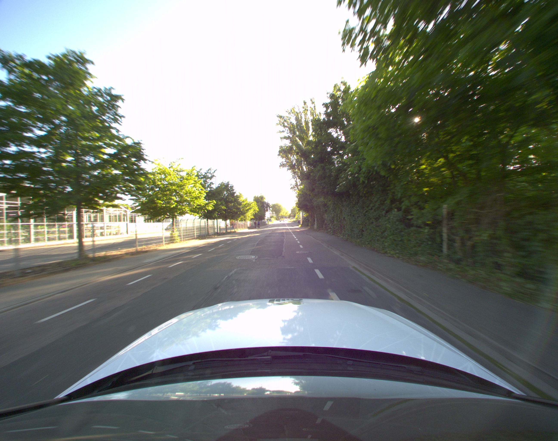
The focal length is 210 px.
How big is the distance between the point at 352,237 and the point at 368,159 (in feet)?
25.9

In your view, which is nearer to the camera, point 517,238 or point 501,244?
point 517,238

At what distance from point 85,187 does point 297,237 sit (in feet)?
42.9

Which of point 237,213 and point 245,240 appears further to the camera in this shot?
point 237,213

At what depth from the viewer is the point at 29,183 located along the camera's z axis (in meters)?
8.36

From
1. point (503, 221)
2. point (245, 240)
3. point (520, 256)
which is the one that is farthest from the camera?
point (245, 240)

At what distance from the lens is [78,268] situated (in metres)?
7.60

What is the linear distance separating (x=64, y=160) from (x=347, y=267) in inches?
443

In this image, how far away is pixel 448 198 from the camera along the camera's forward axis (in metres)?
6.17

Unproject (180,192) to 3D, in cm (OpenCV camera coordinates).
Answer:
(-721, -185, 1474)

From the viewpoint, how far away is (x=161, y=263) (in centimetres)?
837

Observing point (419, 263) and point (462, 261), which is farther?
point (419, 263)

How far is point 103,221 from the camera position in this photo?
87.6 ft

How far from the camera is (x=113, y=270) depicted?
720 cm

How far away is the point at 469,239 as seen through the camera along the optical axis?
4.99 m

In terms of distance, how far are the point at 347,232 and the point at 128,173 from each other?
1247cm

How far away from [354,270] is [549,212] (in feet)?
12.8

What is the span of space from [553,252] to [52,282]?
11.4 meters

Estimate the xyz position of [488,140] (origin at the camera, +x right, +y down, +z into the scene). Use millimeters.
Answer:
(4199, -1584, 4260)

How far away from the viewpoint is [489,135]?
3560mm

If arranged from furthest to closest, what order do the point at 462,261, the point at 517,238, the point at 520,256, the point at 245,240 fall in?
the point at 245,240
the point at 462,261
the point at 517,238
the point at 520,256

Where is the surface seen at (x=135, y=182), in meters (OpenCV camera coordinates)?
(-6.61, -1.61, 9.39)

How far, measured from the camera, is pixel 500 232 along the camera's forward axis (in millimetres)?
4442
